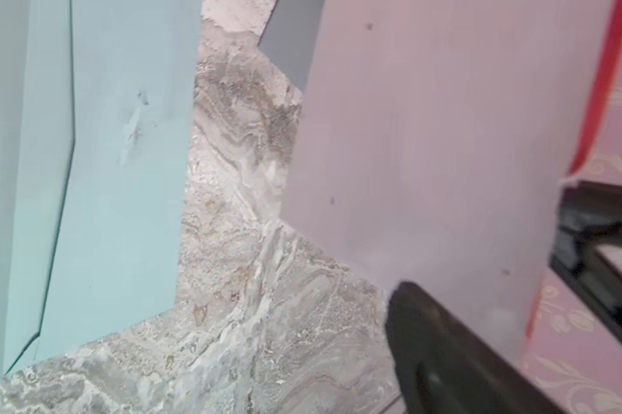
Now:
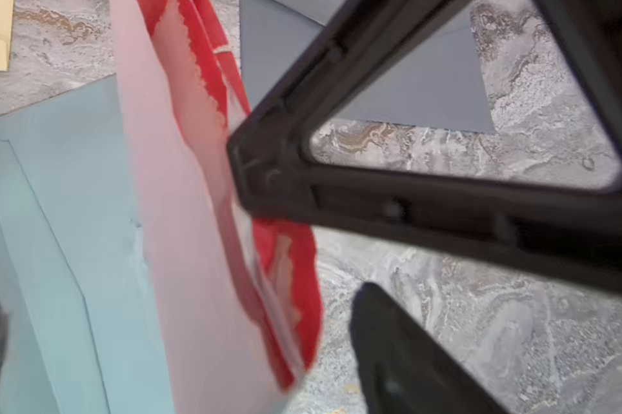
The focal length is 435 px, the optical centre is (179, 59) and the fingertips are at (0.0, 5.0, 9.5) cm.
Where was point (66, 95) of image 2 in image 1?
out of view
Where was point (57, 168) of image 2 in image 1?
[101, 3]
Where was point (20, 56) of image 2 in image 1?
out of view
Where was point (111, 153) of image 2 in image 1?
[153, 21]
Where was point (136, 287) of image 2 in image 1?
[118, 156]
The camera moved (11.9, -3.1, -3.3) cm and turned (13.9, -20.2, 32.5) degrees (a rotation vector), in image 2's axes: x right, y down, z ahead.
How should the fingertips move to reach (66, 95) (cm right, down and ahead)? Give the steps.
Match in image 1: out of view, so can't triangulate
Depth ~ 28.4 cm
Right of the camera ~ -7.4 cm
Down from the camera ~ 2.2 cm
Offset = (right, down, depth) - fingertips = (-7.4, 2.2, 28.4) - (0.0, 5.0, 9.5) = (-7.4, -2.8, 18.9) cm
Between the fingers? no
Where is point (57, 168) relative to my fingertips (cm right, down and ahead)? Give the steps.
Match in image 1: (101, 3)
Lens distortion: small
With the camera's turn undone = (101, 3) rotated by (-13.9, 20.2, -32.5) degrees = (260, 112)
Parallax in x = 260 - 57 = 203 px
Pixels from centre = 260 - 179 = 81 px
Depth = (focal length * move right - pixels from centre * move ahead) / parallax = (435 * 11.9 - 81 * (-3.3)) / 203 = (5176.5 - (-267.3)) / 203 = 5443.8 / 203 = 26.8 cm
Right of the camera ~ -7.5 cm
Down from the camera ~ 6.3 cm
Offset = (right, down, depth) - fingertips = (-7.5, 6.3, 26.8) - (0.0, 5.0, 9.5) = (-7.5, 1.3, 17.3) cm
Between the fingers? no
